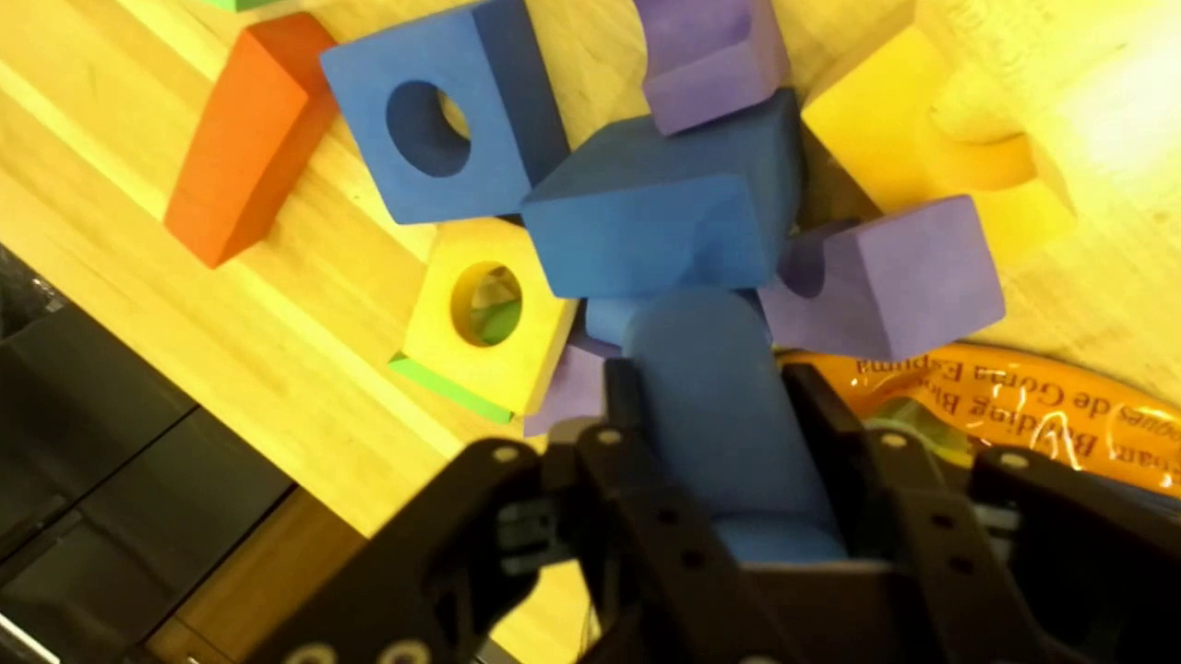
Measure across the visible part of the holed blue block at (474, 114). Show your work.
Physical size ≈ 8.3 cm
Endpoints: (359, 150), (551, 90)
Size in pixels = √((551 - 359)² + (150 - 90)²) = 201 px
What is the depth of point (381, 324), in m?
0.398
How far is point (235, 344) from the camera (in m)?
0.475
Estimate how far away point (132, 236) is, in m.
0.450
